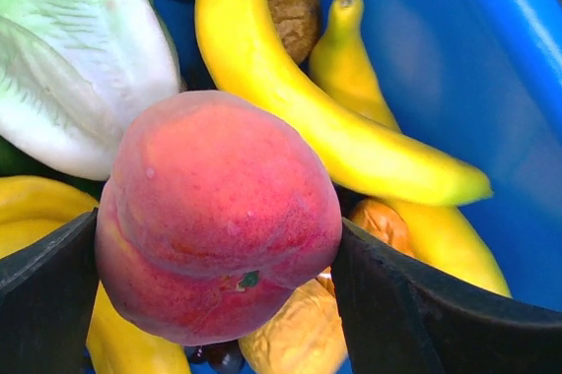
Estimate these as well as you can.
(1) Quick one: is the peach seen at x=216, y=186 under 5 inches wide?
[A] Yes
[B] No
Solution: [A] Yes
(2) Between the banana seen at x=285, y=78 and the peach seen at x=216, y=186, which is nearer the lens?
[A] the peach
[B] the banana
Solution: [A] the peach
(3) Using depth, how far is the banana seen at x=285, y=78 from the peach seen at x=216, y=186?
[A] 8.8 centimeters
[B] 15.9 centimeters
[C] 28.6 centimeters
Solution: [A] 8.8 centimeters
